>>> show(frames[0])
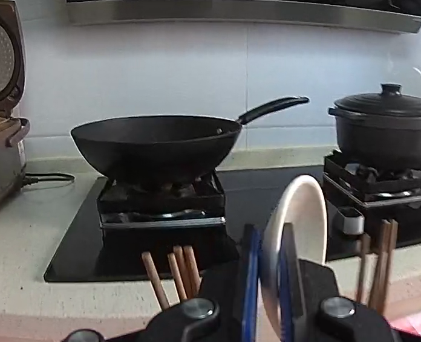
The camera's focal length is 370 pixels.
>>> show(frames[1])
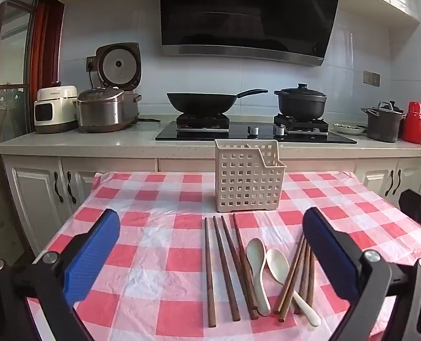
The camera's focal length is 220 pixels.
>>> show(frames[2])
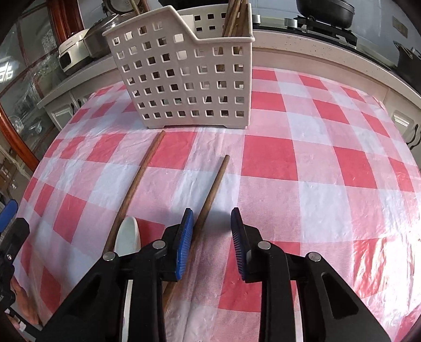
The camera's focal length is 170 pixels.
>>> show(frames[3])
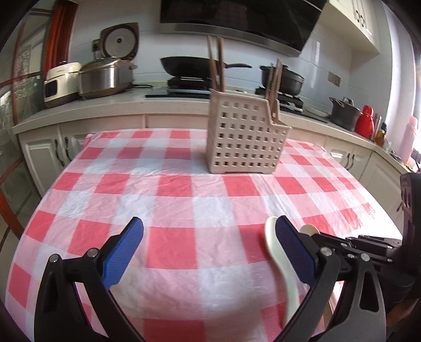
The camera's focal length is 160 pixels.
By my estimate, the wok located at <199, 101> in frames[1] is 82.8 centimetres from the camera.
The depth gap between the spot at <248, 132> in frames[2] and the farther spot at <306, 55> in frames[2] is 6.9 centimetres.
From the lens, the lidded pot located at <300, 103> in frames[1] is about 86.0 centimetres away.
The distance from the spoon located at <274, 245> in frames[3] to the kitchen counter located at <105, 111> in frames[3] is 54.5 centimetres.
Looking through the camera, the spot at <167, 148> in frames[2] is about 19.0 centimetres away.
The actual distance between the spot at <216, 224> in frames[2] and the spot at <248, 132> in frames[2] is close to 11.3 centimetres.
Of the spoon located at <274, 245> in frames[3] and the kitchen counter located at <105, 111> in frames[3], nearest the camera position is the spoon.
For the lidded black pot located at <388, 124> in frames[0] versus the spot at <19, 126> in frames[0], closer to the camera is the lidded black pot located at <388, 124> in frames[0].
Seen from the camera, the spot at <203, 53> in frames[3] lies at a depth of 81.8 centimetres.
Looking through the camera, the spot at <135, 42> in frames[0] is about 88.5 centimetres away.
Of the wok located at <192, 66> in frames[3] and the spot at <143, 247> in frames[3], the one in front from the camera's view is the spot at <143, 247> in frames[3].
